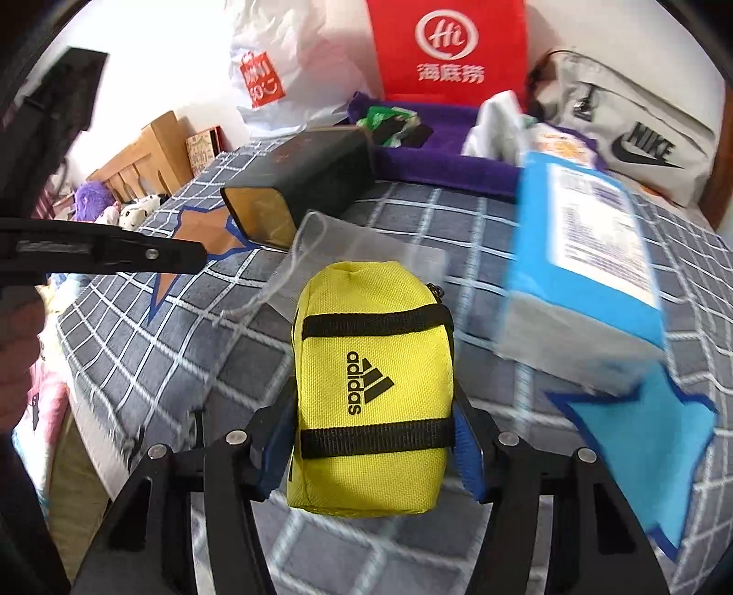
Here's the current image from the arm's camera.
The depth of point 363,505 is 8.0 cm.
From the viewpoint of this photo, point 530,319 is 10.7 cm away.
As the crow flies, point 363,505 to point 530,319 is 9.8 cm.
